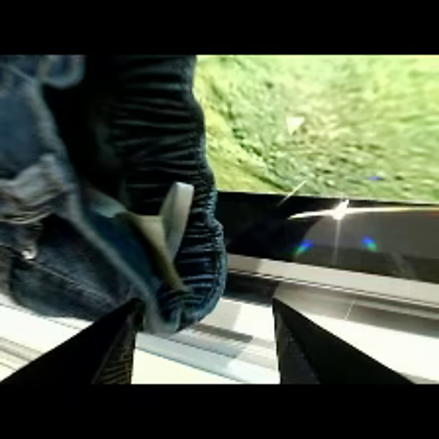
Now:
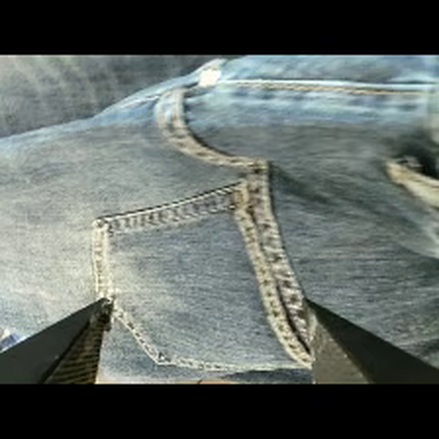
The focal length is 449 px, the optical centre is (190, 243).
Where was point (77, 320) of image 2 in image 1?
on the gripper
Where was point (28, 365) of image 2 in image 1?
on the gripper
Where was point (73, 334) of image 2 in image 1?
on the gripper
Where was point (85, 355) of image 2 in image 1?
on the gripper
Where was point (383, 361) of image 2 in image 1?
on the gripper
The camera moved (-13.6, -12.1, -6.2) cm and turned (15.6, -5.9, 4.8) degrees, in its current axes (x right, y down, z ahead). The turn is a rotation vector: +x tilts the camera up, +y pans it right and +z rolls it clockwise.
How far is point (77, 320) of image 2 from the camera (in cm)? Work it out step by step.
Same point in image 1: it moves with the camera, so can't triangulate
Depth by eye ≈ 16.7 cm
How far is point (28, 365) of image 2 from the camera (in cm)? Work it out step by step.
Same point in image 1: it moves with the camera, so can't triangulate
Depth by eye ≈ 13.1 cm
